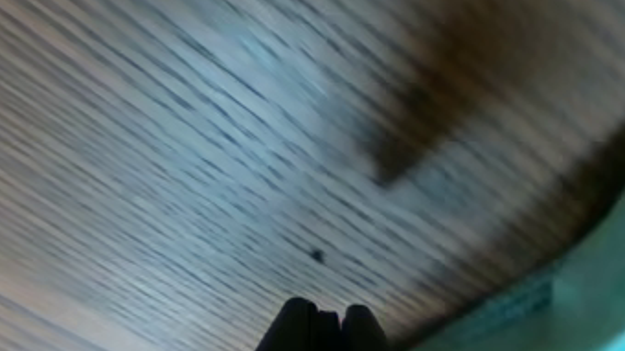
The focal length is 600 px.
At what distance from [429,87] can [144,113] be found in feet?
0.171

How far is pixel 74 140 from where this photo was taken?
0.390 feet

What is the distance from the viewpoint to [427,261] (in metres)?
0.118

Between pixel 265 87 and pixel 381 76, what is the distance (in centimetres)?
2.0

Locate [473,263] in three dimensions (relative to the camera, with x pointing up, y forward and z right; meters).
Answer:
(-0.017, 0.115, 0.031)

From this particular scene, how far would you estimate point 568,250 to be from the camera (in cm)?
10.8

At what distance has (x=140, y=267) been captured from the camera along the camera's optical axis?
0.451ft

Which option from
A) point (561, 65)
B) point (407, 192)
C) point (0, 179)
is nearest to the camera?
point (561, 65)

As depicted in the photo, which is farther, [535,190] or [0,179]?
[0,179]

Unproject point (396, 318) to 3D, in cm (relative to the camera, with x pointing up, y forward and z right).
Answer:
(-3.0, 12.9, 1.8)

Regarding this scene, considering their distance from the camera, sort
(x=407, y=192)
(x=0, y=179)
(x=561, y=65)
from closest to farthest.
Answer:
(x=561, y=65)
(x=407, y=192)
(x=0, y=179)

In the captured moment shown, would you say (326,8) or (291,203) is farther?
(291,203)

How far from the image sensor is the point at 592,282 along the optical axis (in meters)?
0.088

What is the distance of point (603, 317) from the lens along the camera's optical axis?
8.4 cm

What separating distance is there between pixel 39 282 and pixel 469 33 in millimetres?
120

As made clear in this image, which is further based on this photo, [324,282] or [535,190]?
[324,282]

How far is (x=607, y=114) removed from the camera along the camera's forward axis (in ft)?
0.296

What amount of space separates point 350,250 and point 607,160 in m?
0.050

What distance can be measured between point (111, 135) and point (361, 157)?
48 mm

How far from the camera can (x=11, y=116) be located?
0.119 metres

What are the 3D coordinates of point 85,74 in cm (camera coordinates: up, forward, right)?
(1.8, 10.8, -4.1)

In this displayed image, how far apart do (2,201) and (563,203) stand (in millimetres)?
116

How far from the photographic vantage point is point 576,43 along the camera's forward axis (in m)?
0.084
